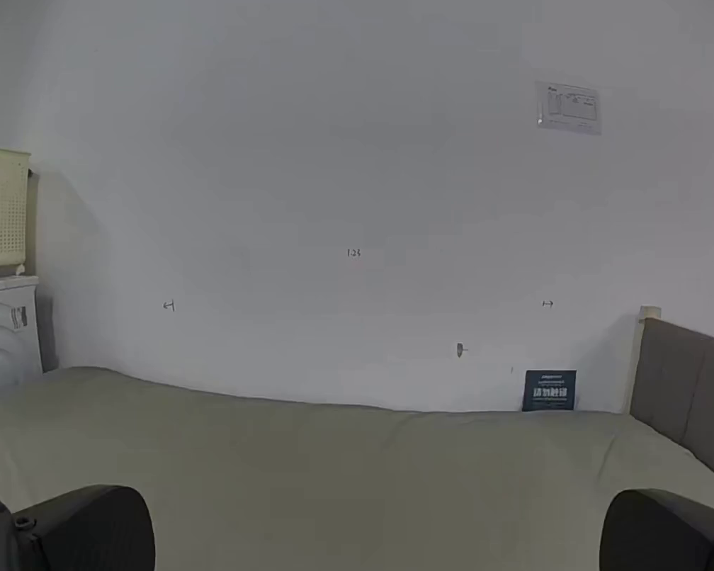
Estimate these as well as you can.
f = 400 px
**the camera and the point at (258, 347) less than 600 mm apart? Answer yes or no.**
No.

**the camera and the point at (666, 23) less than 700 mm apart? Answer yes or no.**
No.

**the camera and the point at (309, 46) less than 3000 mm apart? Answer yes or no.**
Yes.

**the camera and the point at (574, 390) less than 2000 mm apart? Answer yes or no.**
Yes.

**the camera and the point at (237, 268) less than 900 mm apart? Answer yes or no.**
No.

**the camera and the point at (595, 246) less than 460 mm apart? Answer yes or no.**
No.

